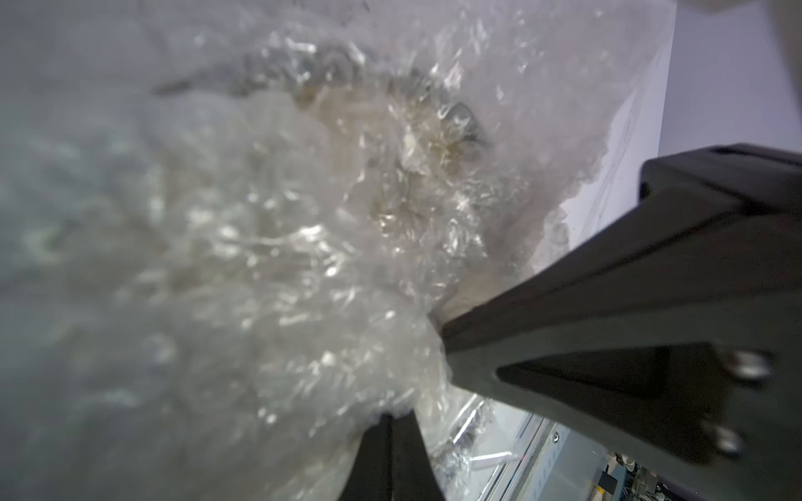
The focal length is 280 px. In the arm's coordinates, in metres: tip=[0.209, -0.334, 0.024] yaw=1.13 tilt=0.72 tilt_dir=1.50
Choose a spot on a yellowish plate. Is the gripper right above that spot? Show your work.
Yellowish plate: at (407, 195)
Going straight down, the gripper lands at: (388, 396)
Gap right in the image ≈ 0.006 m
Gap up in the image ≈ 0.065 m
Image right, in the arm's axes = (cos(yaw), sin(yaw)) = (cos(1.13), sin(1.13)) = (0.427, 0.904)
Image up, in the arm's axes = (-sin(yaw), cos(yaw)) = (-0.904, 0.427)
Move = gap right * image right + gap up * image up = 0.006 * (0.427, 0.904) + 0.065 * (-0.904, 0.427) = (-0.056, 0.033) m
Target = tip + move = (0.209, -0.334) + (-0.056, 0.033) = (0.153, -0.301) m
Length of the move = sqrt((-0.056)^2 + 0.033^2) = 0.065 m
Lined up (within 0.02 m)? 0.065 >= 0.02, so no
